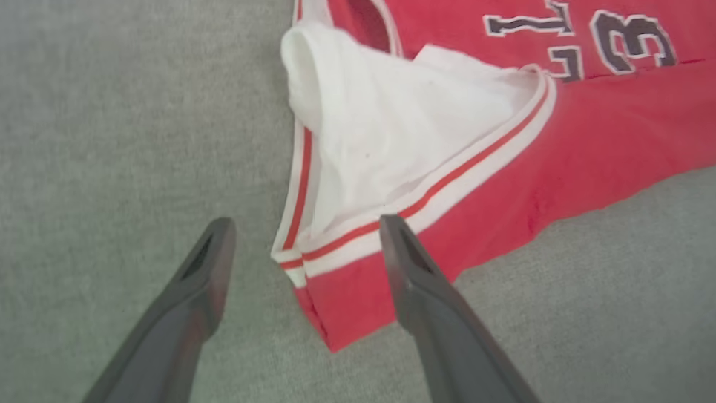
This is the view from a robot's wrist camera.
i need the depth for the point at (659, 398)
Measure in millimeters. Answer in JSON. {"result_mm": 232}
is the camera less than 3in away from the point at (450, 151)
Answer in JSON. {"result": false}
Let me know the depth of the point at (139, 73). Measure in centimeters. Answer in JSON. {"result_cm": 13.9}
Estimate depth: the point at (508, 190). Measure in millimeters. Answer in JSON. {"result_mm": 170}
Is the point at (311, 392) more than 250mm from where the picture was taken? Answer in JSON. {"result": false}
